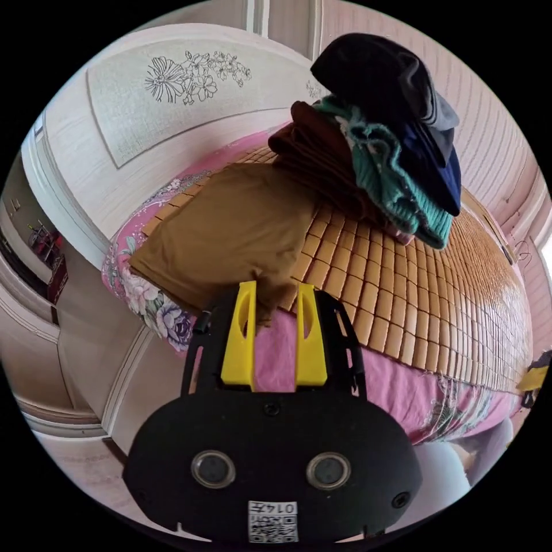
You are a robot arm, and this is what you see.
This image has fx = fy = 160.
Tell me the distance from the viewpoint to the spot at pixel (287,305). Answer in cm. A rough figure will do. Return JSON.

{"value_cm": 16}

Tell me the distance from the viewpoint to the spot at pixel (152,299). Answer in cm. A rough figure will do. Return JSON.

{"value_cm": 16}

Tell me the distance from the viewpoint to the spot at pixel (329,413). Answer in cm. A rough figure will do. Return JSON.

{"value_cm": 4}

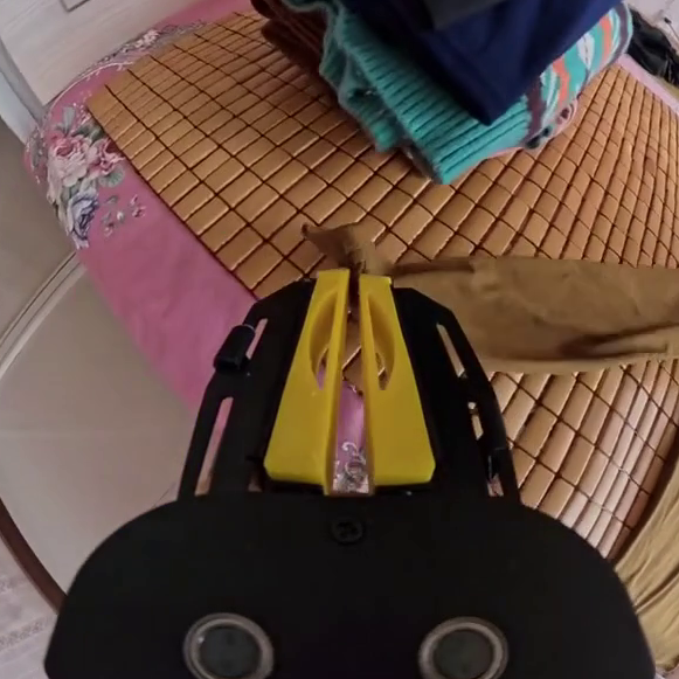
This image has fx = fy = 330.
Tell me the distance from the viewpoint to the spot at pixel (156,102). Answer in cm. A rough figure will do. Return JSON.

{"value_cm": 26}

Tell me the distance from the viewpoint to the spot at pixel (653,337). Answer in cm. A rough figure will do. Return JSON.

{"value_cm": 21}

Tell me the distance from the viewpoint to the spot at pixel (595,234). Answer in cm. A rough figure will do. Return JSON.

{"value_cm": 25}

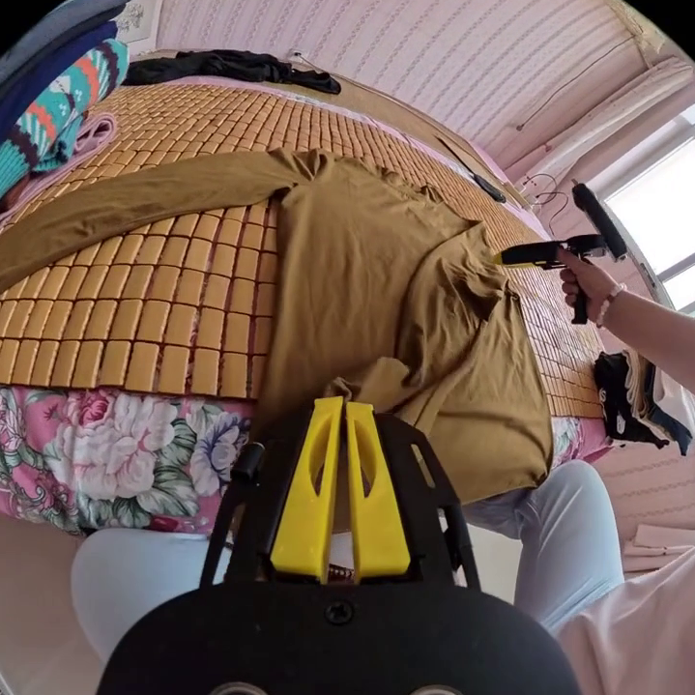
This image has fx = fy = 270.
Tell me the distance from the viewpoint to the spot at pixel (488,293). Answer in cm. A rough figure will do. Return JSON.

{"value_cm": 43}

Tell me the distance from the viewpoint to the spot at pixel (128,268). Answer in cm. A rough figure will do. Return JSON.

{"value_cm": 21}

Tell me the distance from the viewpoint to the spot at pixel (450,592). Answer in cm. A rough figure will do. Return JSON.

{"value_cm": 4}

